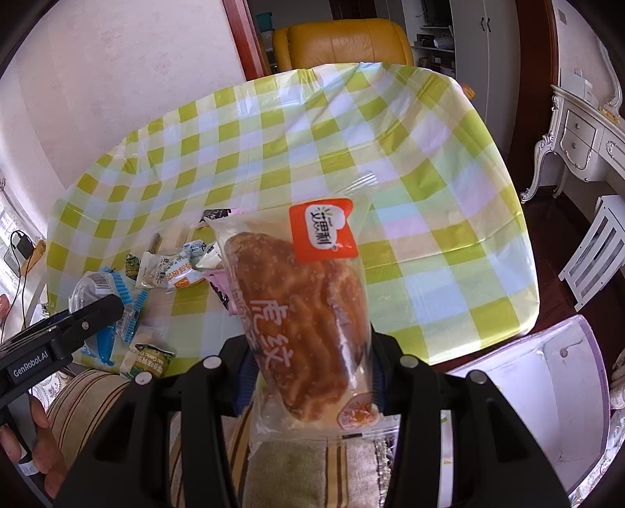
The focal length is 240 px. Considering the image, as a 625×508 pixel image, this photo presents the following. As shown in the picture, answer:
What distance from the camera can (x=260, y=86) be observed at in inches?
19.37

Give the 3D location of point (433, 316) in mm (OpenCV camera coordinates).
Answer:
(118, 57, 207)

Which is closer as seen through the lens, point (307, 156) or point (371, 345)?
point (371, 345)

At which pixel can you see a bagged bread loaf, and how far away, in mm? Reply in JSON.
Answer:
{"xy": [305, 313], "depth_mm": 81}

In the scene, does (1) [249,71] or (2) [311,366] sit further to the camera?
(1) [249,71]

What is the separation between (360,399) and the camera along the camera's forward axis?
0.245 feet

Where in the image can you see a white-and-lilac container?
[547,391]

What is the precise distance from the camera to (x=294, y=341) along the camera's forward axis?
80 mm

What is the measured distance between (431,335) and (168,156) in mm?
684

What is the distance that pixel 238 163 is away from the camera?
48.0 centimetres

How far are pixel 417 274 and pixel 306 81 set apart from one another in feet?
1.782

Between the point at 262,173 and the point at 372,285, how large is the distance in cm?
31.4

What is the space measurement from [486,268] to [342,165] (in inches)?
10.95

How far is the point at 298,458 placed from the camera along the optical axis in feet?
0.401

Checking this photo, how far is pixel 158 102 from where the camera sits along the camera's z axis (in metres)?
0.608

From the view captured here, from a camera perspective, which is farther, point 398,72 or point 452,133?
point 398,72

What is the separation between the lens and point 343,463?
0.403ft

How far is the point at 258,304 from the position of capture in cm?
8.3

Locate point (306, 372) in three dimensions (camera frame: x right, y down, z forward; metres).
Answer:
(-0.002, 0.040, 0.078)
